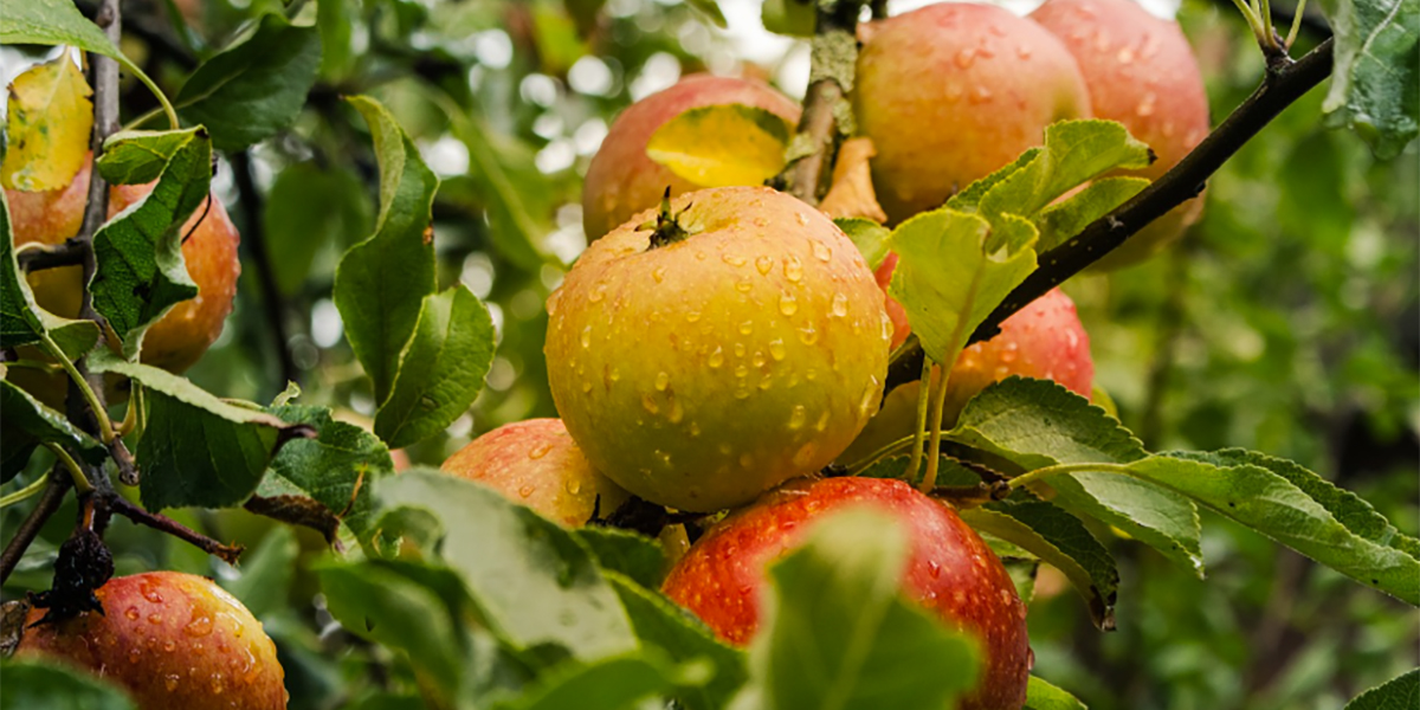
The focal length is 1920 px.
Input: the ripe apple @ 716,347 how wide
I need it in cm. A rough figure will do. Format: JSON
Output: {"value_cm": 7}
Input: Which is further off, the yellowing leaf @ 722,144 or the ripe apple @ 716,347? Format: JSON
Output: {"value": "yellowing leaf"}
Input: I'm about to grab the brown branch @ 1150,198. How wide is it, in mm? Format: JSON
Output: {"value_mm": 7}
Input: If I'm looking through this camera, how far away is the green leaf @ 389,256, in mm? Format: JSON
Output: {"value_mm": 461}
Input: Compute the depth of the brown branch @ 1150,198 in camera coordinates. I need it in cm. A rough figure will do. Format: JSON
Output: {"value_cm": 43}
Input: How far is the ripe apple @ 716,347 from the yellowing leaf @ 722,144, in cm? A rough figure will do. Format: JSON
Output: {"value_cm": 12}
